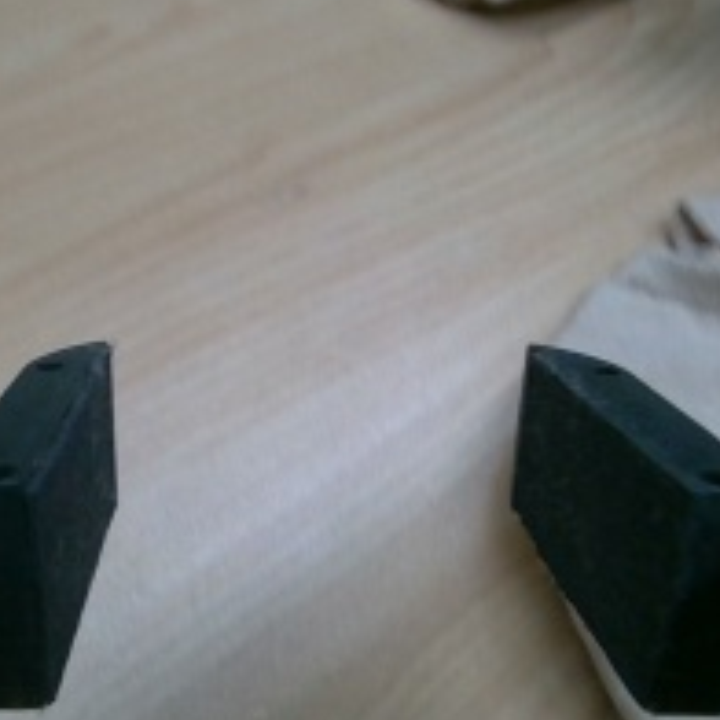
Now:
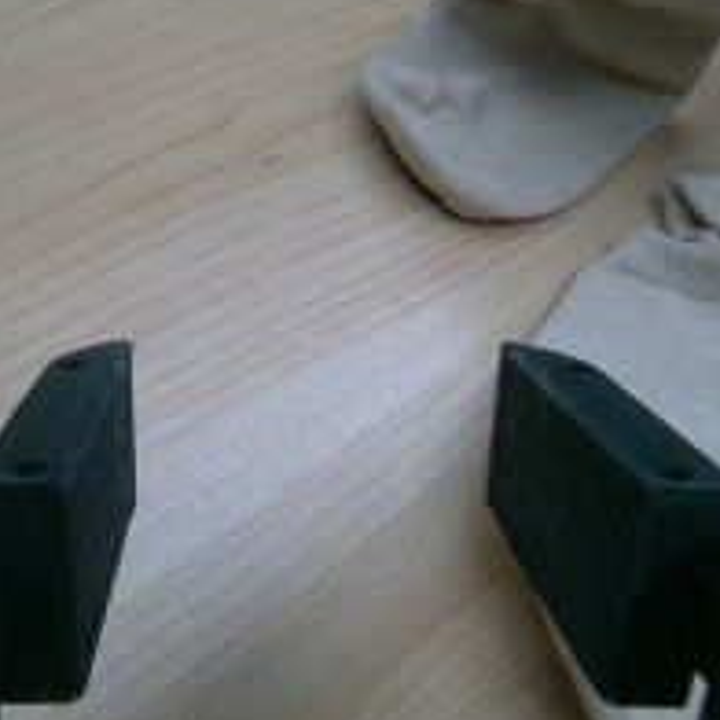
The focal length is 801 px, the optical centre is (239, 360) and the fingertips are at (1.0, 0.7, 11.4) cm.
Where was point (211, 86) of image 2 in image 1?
[243, 122]
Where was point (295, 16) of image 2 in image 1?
[321, 58]
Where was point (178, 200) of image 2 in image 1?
[217, 227]
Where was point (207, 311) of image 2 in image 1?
[246, 328]
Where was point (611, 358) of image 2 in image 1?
[630, 365]
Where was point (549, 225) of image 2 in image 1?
[563, 246]
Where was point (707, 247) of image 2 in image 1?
[712, 264]
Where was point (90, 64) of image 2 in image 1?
[132, 105]
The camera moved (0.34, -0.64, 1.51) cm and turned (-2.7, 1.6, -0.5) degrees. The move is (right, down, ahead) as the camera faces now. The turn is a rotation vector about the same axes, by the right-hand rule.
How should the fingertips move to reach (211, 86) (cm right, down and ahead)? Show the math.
In image 1: (243, 122)
Lens distortion: small
With the camera's turn undone = (243, 122) rotated by (2.7, -1.6, 0.5) degrees = (223, 80)
Parallax in x = 223 - 211 = 12 px
Pixels from centre = 223 - 239 = -16 px
Depth = (focal length * move right - pixels from centre * move ahead) / parallax = (801 * 0.34 - (-16) * 1.51) / 12 = (272.34 - (-24.16)) / 12 = 296.5 / 12 = 24.7 cm
Right of the camera = (x - centre x) * depth / focal length = (211 - 239) * 24.7 / 801 = -0.9 cm
Down from the camera = (y - centre y) * depth / focal length = (86 - 360) * 24.7 / 801 = -8.4 cm
From the fingertips = (right, down, depth) - fingertips = (-0.9, -8.4, 24.7) - (1.0, 0.7, 11.4) = (-1.9, -9.1, 13.3) cm
Would the fingertips close on that exact spot? no
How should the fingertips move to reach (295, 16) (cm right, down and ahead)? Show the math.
In image 1: (321, 58)
Lens distortion: small
With the camera's turn undone = (321, 58) rotated by (2.7, -1.6, 0.5) degrees = (303, 16)
Parallax in x = 303 - 295 = 8 px, too small to triangulate
Depth ~ 26.7 cm
Right of the camera = (x - centre x) * depth / focal length = (295 - 239) * 26.7 / 801 = 1.9 cm
Down from the camera = (y - centre y) * depth / focal length = (16 - 360) * 26.7 / 801 = -11.5 cm
From the fingertips = (right, down, depth) - fingertips = (1.9, -11.5, 26.7) - (1.0, 0.7, 11.4) = (0.9, -12.2, 15.3) cm
Would the fingertips close on that exact spot? no
